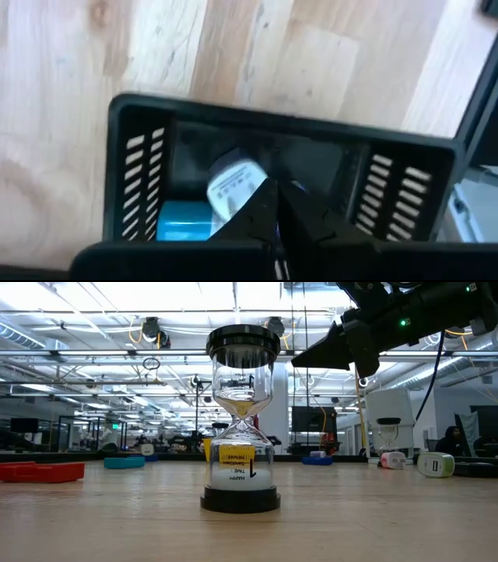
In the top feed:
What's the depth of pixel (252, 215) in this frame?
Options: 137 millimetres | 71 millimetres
71 millimetres
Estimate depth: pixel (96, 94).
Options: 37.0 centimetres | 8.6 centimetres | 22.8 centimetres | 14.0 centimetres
14.0 centimetres
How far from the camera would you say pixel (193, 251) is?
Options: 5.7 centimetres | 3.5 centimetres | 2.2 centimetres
3.5 centimetres
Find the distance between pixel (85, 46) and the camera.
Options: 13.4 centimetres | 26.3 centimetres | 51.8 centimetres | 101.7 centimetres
13.4 centimetres
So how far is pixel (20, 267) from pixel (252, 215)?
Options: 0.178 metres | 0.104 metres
0.178 metres
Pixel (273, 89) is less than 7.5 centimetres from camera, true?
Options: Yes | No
No
